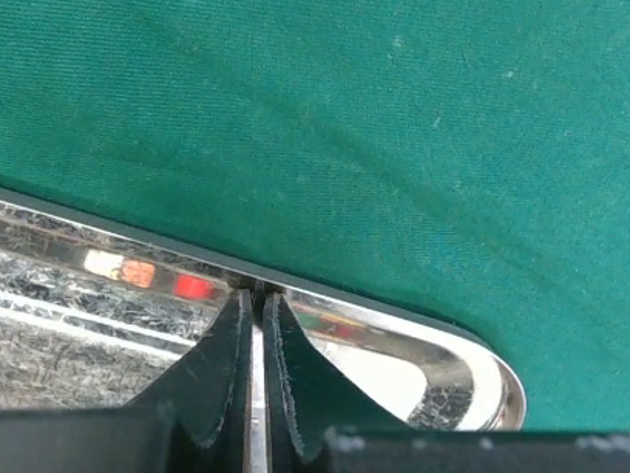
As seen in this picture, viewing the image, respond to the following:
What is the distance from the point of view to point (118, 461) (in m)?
0.031

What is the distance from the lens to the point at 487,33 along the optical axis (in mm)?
116

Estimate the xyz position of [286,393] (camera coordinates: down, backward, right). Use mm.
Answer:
(22, -85, -4)

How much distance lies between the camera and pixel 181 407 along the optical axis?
0.079 m

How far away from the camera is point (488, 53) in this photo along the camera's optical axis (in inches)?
4.69

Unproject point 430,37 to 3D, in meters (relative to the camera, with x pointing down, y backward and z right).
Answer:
(-0.037, -0.116, 0.021)

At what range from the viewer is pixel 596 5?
0.115 meters

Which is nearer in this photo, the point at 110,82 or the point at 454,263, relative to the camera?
the point at 110,82

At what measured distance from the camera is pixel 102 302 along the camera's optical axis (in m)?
0.144

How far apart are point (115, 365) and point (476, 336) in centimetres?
9.5

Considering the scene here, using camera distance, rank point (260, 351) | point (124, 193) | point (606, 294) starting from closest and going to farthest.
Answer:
point (260, 351)
point (124, 193)
point (606, 294)

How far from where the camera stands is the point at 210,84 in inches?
4.66

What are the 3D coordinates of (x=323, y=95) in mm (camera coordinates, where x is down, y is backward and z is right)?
(-28, -121, 1)

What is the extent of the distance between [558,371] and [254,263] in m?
0.092

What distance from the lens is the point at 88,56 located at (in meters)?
0.113

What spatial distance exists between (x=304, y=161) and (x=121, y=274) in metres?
0.051

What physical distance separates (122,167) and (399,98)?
0.060 m

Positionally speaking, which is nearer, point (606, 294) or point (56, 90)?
point (56, 90)

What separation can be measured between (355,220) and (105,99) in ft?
0.198

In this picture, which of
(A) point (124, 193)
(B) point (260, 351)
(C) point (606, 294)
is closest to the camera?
(B) point (260, 351)

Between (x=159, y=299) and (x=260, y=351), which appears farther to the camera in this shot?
(x=159, y=299)

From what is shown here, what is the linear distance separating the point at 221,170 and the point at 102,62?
1.28 inches

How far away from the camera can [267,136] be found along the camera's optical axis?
12.6 centimetres
